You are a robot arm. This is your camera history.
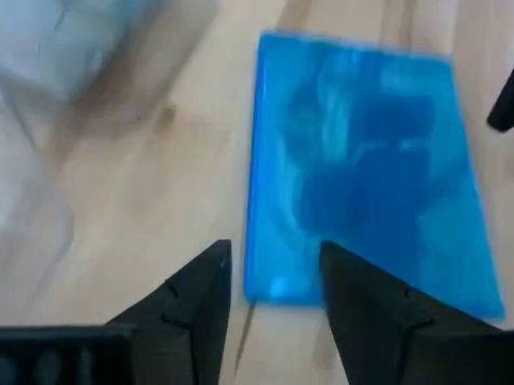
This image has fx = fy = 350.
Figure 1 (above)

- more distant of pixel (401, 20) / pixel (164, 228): pixel (401, 20)
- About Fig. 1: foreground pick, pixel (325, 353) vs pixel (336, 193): pixel (325, 353)
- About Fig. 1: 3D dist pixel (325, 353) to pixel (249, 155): 0.12 metres
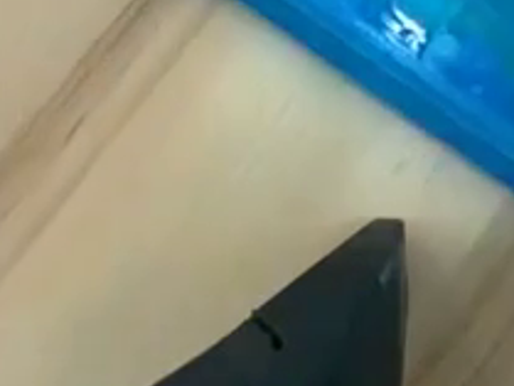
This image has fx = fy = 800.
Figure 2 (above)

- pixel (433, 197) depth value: 0.11 metres
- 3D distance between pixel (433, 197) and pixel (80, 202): 0.05 metres
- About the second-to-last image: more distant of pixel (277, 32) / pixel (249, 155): pixel (277, 32)
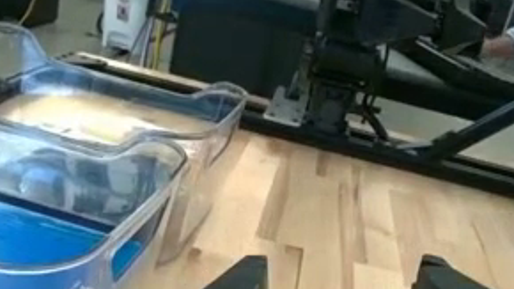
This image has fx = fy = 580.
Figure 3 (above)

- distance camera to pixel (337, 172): 0.58 metres
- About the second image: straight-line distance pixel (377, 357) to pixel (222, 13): 0.05 metres
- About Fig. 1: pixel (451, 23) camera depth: 0.29 metres
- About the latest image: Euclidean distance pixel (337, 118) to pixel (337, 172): 0.13 metres
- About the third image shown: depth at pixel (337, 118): 0.69 metres
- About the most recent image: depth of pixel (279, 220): 0.46 metres
